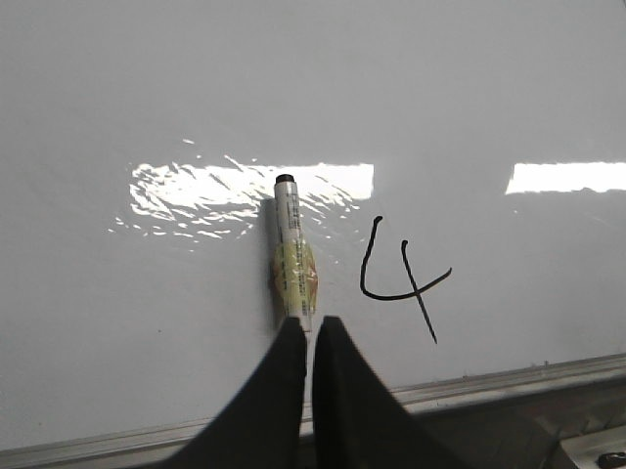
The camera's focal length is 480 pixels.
Query: How much is the distance from the surface at [415, 204] to the surface at [96, 374]? Reply in plain English.
Result: Somewhere around 25.0 cm.
Query: What's the z-distance of the surface at [172, 293] from the camera? Reply in plain English.
Result: Approximately 29.7 cm.
Query: what is distance of the surface at [96, 374] to the camera
Reply in plain English.
Result: Its depth is about 26.9 cm.
Query: From the surface at [82, 100], how far is the surface at [172, 293]? Reply in plain English.
Result: Around 14.0 cm.
Query: Work out how far the surface at [350, 165] is from the surface at [514, 270]. Reply in plain English.
Result: It comes to 16.1 cm.
Query: Say the depth of the surface at [415, 204]. Reply in plain English.
Result: About 38.3 cm.
Query: Find the distance between the surface at [514, 270] and the camera. Reply in plain English.
Result: I'd say 39.7 cm.
